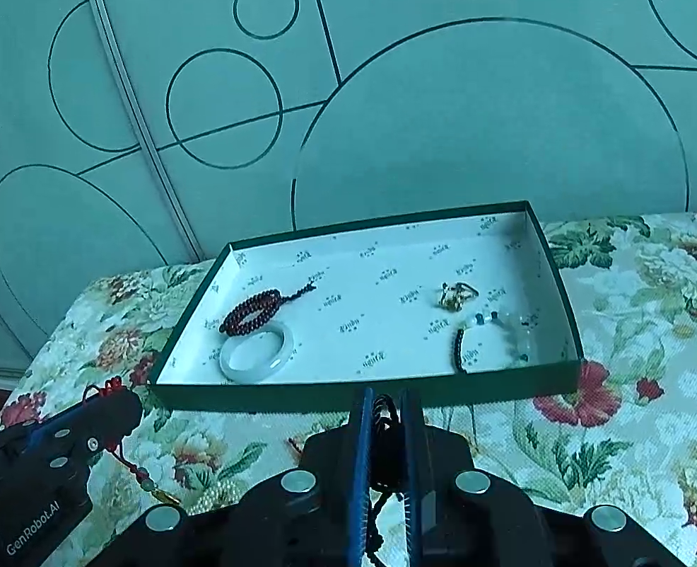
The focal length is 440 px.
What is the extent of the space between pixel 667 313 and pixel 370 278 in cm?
27.8

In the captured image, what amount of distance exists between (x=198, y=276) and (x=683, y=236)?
1.843 ft

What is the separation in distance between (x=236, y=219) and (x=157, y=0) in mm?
302

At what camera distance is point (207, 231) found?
22.72 inches

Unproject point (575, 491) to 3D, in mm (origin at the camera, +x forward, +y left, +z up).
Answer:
(209, -131, -123)

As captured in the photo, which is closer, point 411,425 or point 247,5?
point 411,425

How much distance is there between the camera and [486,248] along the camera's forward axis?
0.415 metres

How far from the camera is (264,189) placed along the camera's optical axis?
20.57 inches

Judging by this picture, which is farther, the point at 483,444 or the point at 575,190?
the point at 575,190

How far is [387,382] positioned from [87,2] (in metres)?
0.555

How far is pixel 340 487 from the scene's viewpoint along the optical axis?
75 millimetres

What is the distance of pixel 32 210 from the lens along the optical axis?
61.0 centimetres

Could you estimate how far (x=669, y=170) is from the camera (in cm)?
40.1

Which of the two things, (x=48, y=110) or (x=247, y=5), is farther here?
(x=48, y=110)

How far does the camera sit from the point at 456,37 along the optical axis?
1.225 ft

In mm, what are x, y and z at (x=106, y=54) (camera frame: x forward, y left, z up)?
(428, 308, 282)

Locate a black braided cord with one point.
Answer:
(384, 409)

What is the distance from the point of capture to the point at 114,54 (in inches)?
16.74
